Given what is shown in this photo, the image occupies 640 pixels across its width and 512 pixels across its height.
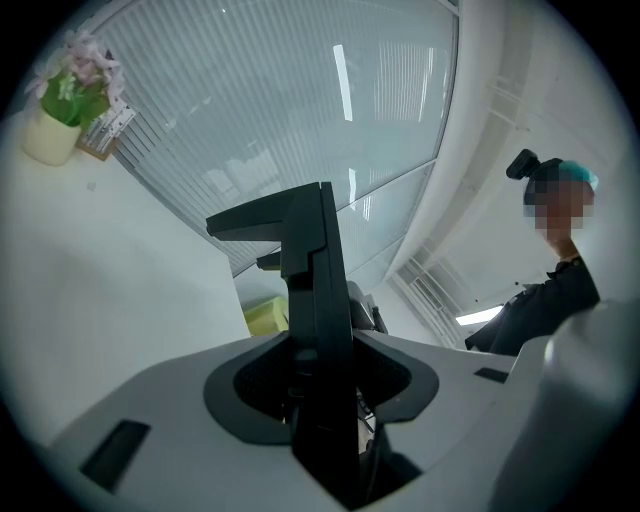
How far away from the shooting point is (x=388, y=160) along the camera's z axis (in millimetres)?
725

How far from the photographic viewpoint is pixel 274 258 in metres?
0.180

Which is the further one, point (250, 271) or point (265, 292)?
point (265, 292)

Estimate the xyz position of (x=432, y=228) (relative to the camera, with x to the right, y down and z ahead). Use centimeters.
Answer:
(216.6, -55.7, 249.2)

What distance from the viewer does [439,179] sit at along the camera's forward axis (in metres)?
1.171

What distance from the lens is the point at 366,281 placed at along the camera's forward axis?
8.356 ft

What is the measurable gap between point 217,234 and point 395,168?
1030 millimetres

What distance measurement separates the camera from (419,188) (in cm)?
114.7

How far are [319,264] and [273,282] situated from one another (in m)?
0.998

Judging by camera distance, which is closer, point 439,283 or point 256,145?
point 256,145

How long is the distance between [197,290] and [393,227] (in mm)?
1615

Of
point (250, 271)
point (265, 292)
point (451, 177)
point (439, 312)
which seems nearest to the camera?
point (250, 271)

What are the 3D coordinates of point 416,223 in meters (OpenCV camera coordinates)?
(1.219, -0.429, 1.697)

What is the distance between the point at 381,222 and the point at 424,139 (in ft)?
2.331

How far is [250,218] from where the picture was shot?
0.347ft

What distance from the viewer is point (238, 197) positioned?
0.494 m

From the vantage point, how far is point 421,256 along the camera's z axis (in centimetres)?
309.0

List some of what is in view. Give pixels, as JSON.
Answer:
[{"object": "telephone", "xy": [317, 290]}]
